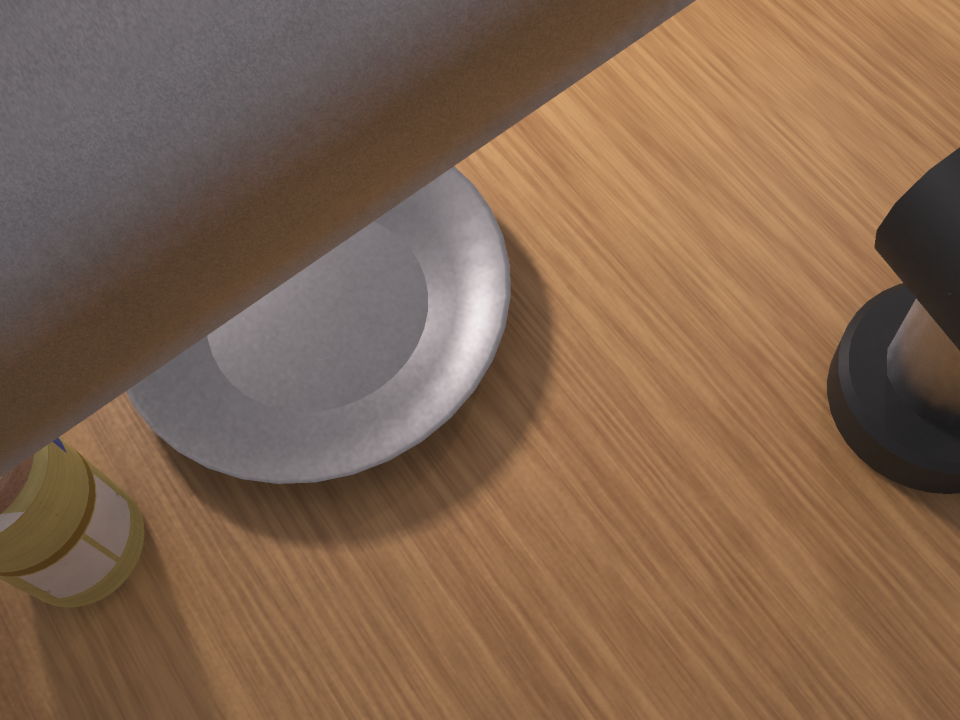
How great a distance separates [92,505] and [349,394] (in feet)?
0.46

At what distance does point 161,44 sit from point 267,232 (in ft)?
0.08

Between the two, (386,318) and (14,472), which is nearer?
(14,472)

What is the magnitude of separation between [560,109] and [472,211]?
96mm

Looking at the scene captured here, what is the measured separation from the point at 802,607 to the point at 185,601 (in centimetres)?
29.2

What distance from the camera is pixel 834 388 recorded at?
53.2 centimetres

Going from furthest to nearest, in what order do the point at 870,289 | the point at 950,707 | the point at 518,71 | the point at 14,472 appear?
the point at 870,289, the point at 950,707, the point at 14,472, the point at 518,71

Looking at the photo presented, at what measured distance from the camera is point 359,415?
1.837ft

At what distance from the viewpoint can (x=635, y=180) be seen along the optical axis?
614 millimetres

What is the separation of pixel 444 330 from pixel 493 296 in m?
0.03

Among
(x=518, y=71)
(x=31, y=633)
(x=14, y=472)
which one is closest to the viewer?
(x=518, y=71)

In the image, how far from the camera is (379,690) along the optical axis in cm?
50.9

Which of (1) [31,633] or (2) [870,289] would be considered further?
(2) [870,289]

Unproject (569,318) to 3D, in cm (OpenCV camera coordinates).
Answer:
(4.7, -2.2, 58.1)

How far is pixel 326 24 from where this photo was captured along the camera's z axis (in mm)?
116

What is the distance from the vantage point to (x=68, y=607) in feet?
1.77

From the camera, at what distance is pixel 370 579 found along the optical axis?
0.53 meters

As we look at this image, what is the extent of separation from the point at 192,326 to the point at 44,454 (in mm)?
340

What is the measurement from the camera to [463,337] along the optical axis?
1.857ft

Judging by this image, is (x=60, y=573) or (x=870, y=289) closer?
(x=60, y=573)

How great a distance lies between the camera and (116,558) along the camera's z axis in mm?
518

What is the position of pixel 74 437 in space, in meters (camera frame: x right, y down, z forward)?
(-0.211, 0.040, 0.577)

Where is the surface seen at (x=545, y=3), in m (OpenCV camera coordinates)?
(0.007, -0.039, 0.122)
